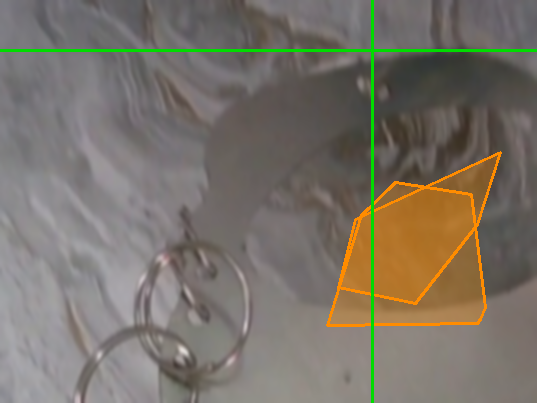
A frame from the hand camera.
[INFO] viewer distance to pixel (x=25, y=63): 23.4cm
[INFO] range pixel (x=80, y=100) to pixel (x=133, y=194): 3.9cm
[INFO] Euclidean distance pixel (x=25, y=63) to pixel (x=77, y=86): 2.2cm
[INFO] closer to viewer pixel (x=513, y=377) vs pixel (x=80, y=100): pixel (x=513, y=377)
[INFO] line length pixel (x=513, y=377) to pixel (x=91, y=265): 13.0cm
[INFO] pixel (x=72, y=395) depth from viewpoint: 20.1cm
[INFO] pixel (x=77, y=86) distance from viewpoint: 23.0cm
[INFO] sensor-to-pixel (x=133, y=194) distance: 21.7cm
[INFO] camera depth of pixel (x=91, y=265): 21.2cm
